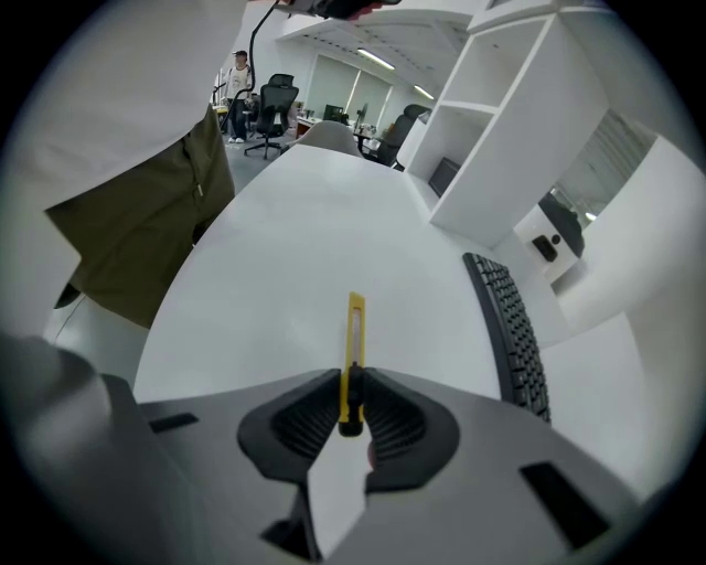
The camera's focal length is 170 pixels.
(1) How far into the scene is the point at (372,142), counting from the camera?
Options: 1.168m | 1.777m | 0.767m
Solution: 1.777m
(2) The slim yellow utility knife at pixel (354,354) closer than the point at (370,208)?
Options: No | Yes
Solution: Yes
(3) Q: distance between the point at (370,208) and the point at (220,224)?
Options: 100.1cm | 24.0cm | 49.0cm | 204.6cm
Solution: 24.0cm
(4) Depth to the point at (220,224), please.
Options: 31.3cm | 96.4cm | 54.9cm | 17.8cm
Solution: 17.8cm
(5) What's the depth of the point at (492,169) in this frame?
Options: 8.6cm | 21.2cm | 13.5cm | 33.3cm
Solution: 21.2cm
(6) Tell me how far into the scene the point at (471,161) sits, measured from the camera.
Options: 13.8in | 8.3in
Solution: 8.3in
